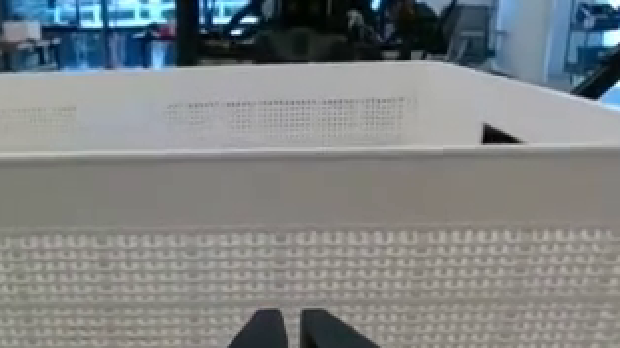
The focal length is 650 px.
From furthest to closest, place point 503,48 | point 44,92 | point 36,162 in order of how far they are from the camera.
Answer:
point 503,48 → point 44,92 → point 36,162

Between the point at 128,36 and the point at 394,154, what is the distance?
18.073 feet

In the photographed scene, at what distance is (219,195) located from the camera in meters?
0.184

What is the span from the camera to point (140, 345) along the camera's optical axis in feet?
0.644

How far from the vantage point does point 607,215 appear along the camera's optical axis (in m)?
0.199

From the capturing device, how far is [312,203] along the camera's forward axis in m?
0.187

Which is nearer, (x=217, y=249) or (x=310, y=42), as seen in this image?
(x=217, y=249)

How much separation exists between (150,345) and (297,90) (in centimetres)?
29.3

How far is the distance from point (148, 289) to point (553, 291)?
12.4 centimetres

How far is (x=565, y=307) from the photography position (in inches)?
8.15

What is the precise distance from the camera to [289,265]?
0.192 m

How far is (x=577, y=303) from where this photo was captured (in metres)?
0.207

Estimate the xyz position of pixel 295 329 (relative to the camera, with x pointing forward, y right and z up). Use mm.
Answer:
(199, -5, -48)

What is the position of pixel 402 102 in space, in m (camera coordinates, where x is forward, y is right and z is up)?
(0.472, 0.063, 0.050)

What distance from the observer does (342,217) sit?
0.622ft

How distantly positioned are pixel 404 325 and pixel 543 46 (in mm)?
5969

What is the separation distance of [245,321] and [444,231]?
65mm

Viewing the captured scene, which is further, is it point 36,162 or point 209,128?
point 209,128

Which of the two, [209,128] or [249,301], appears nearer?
[249,301]

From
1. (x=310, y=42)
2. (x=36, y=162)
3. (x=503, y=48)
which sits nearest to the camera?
(x=36, y=162)

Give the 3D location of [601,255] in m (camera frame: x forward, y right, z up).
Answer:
(0.202, 0.086, -0.025)

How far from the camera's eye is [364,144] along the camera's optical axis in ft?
1.568
